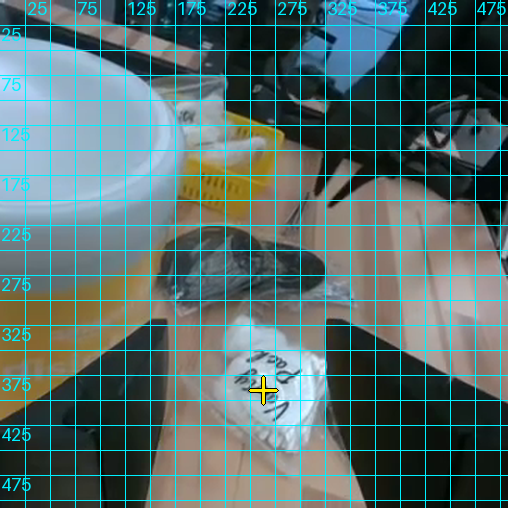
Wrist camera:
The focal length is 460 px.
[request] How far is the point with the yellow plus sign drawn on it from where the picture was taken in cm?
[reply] Approximately 31.1 cm.
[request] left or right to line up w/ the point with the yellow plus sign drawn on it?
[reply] Right, as far as I can tell.
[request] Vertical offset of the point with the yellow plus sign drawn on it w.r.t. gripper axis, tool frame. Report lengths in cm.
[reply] Roughly 13.5 cm down.
